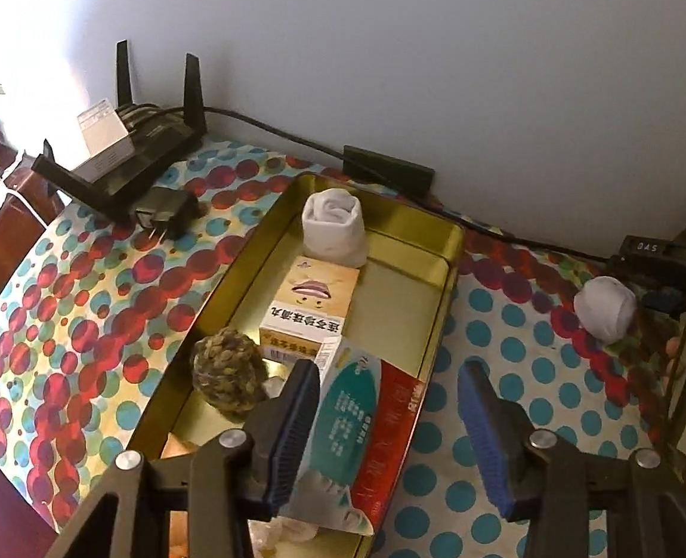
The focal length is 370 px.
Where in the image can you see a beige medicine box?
(310, 306)

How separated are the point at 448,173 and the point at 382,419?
256 mm

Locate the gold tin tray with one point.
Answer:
(441,288)

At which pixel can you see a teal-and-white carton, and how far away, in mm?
(349, 407), 188 mm

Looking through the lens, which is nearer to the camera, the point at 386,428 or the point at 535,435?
the point at 535,435

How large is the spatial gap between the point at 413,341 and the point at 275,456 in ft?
0.710

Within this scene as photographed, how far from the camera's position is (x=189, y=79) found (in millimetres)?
315

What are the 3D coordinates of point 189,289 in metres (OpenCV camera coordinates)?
(-0.134, 0.010, 0.299)

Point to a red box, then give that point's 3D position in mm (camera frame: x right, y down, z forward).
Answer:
[388, 431], at (25, 90, 200)

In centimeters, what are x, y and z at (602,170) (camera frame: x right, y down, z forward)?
(24.1, -10.2, 26.9)

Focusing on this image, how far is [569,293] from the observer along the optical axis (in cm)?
31.5

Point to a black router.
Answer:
(137,151)

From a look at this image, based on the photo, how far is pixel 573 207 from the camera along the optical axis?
0.313 metres

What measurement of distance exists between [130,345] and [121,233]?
0.418ft

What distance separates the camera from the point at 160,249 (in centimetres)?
31.9

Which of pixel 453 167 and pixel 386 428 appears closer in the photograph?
pixel 386 428

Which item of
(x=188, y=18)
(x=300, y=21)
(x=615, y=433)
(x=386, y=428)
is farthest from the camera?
(x=188, y=18)

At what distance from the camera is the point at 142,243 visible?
1.052ft

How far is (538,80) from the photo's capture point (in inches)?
9.41

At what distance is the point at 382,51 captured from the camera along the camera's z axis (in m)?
0.276

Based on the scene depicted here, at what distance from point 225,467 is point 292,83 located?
0.358 metres

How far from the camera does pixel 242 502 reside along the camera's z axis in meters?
0.065
